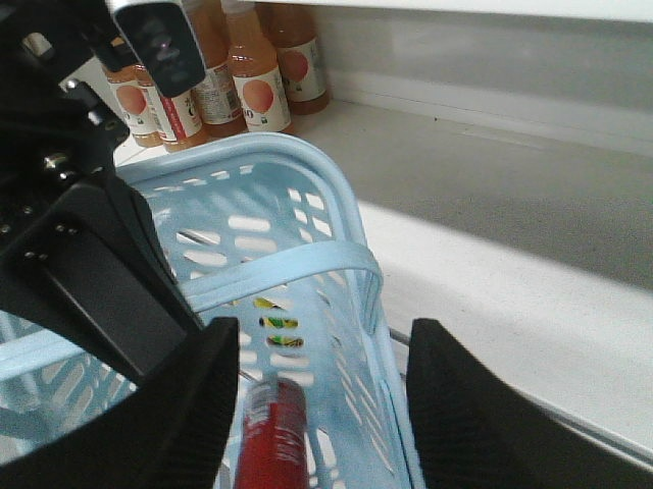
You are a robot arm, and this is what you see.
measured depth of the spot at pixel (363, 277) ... 19.7 centimeters
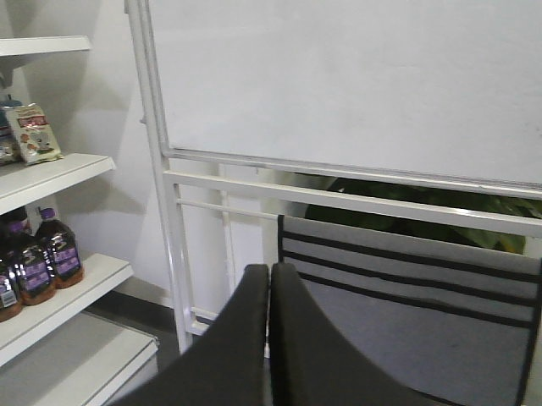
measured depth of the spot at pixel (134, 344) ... 115.7 centimeters
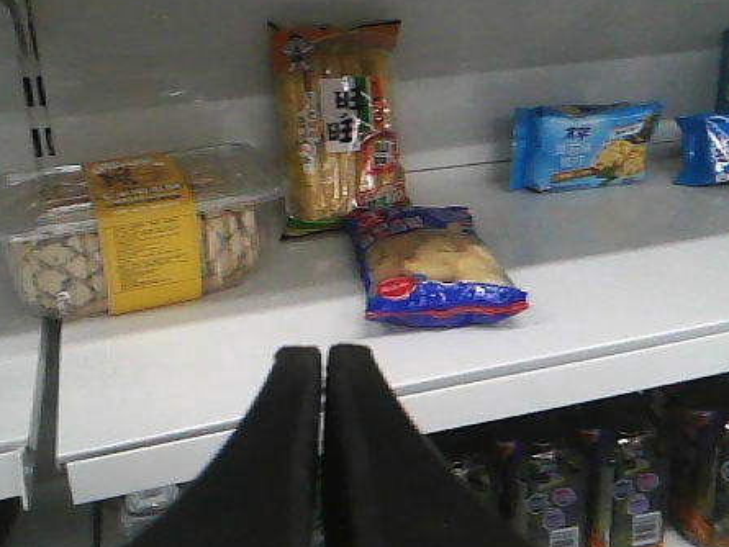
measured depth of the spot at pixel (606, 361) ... 56.8 centimeters
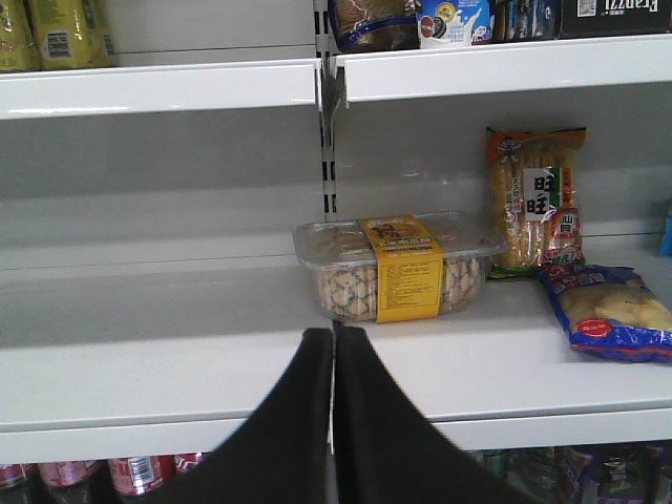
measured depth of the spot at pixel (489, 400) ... 46.4 centimeters
